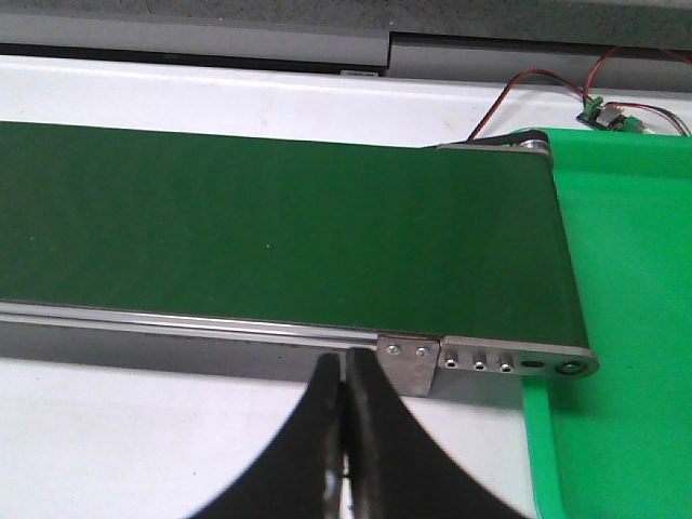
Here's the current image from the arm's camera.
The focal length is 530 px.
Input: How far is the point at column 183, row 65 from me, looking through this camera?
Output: The depth is 56.2 cm.
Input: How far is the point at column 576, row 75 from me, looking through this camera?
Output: About 52.7 cm from the camera.
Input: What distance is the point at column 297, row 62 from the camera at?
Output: 55.4 cm, roughly.
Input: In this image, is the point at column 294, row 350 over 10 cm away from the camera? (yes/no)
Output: Yes
